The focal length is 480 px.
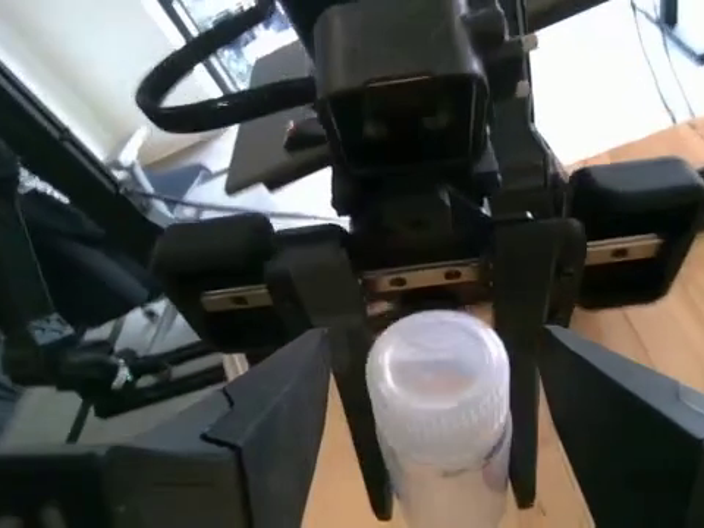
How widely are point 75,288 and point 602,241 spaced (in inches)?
62.83

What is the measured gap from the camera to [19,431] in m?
2.240

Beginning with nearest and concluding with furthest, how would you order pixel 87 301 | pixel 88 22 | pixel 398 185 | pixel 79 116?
pixel 398 185 < pixel 87 301 < pixel 88 22 < pixel 79 116

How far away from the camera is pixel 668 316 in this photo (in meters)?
0.438

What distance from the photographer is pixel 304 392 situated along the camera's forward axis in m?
0.084

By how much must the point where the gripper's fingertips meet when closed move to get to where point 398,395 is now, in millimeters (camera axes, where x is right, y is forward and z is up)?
(-11, -13, -8)

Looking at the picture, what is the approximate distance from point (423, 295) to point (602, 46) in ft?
8.503

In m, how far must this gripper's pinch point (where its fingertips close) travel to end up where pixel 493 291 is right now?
0.051

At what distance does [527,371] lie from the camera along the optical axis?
14.5 cm

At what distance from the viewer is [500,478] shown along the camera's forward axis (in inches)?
4.17

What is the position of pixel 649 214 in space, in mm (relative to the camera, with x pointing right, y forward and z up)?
(96, 144, 16)

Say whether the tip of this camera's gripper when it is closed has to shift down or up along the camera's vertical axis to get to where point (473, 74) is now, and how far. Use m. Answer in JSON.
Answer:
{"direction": "up", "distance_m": 0.073}

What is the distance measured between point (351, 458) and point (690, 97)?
6.608ft

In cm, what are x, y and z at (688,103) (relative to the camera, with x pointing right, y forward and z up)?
(131.4, 172.6, 62.8)

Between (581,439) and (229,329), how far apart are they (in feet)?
0.442

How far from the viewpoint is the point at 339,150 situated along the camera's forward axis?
15.4 cm

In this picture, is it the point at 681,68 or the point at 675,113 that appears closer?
the point at 675,113

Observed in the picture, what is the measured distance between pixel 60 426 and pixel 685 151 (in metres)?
2.441

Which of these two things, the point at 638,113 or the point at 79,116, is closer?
the point at 638,113

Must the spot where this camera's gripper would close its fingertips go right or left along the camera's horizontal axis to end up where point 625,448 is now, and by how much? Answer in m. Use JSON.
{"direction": "right", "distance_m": 0.022}

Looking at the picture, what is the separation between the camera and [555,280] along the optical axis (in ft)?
0.491

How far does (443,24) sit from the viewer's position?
0.430ft

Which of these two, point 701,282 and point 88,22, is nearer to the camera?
point 701,282

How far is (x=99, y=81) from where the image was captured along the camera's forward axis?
2.949m

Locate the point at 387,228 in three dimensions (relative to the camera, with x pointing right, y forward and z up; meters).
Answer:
(0.012, 0.159, 0.012)

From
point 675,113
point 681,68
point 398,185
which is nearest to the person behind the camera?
point 398,185
